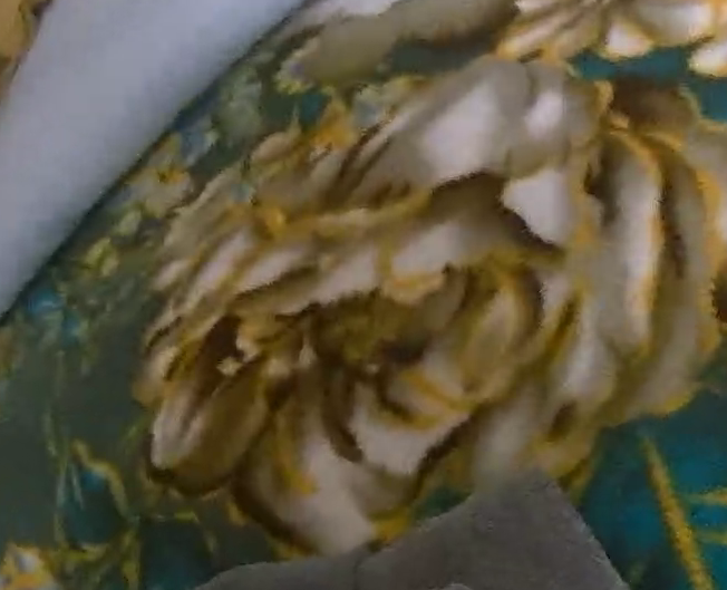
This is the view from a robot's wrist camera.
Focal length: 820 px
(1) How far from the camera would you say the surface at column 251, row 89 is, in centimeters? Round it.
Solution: 38
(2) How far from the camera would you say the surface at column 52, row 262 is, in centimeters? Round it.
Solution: 42
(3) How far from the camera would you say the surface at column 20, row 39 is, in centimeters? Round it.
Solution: 51
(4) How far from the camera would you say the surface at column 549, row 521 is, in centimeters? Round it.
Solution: 16
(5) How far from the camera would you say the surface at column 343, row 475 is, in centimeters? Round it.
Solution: 23
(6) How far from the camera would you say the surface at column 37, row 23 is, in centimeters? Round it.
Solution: 52
